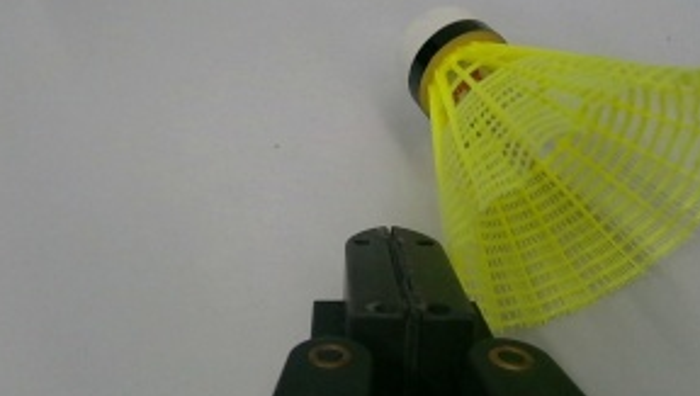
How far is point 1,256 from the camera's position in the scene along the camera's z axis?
153 mm

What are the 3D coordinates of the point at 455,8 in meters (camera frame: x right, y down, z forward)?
(0.033, -0.059, 0.169)

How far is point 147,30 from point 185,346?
0.367ft

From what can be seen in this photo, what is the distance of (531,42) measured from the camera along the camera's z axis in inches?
6.37

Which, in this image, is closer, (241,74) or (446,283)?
(446,283)

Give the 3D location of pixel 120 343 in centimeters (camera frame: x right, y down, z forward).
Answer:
(-6.1, 3.9, 13.7)

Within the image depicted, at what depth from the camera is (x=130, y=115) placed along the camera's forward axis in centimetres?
16.9

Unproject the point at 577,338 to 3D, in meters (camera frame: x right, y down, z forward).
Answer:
(0.053, 0.033, 0.123)

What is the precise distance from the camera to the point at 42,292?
0.146 meters

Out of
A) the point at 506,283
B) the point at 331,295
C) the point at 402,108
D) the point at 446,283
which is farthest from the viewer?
the point at 402,108

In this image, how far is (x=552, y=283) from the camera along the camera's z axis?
130 millimetres

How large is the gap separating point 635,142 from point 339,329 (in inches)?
3.38

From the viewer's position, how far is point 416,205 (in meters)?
0.143

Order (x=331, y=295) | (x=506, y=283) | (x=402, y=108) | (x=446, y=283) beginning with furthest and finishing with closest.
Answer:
(x=402, y=108) > (x=331, y=295) > (x=506, y=283) > (x=446, y=283)

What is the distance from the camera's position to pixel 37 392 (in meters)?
0.134

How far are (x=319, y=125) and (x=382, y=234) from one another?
0.060m

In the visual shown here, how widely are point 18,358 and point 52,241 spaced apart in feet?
0.112

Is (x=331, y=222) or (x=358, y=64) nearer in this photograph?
(x=331, y=222)

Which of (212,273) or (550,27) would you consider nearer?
(212,273)

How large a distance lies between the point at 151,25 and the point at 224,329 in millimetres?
112

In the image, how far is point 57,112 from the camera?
0.569ft

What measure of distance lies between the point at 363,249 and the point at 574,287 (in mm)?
63

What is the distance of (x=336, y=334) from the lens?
0.084 m
